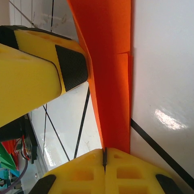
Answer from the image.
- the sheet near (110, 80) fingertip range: 0.04 meters
